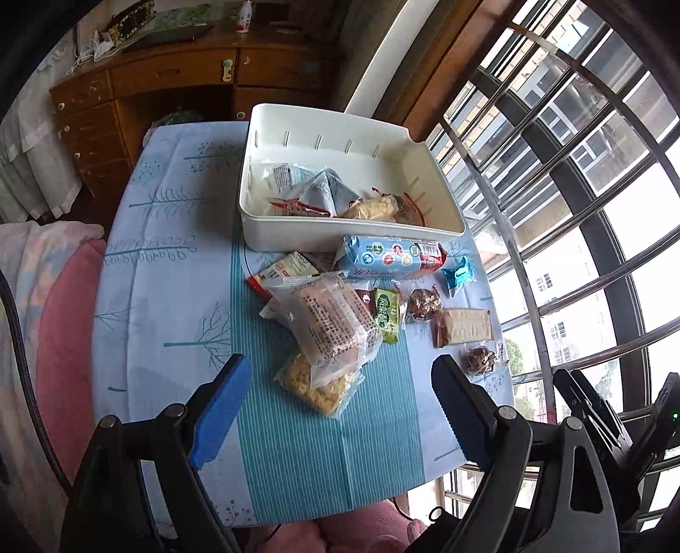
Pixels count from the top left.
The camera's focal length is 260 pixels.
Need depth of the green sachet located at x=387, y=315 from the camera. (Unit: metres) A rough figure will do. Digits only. 0.34
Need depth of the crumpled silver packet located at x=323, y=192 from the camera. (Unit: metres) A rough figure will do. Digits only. 0.30
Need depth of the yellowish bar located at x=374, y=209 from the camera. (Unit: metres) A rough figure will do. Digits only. 0.33
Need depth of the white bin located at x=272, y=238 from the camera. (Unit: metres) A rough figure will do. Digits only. 0.31
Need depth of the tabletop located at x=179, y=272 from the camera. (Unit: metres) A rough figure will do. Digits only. 0.30
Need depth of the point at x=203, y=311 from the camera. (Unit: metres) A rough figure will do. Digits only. 0.29
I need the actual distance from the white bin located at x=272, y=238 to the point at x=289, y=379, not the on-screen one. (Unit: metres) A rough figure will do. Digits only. 0.16
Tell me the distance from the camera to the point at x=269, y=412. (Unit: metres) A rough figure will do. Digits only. 0.27
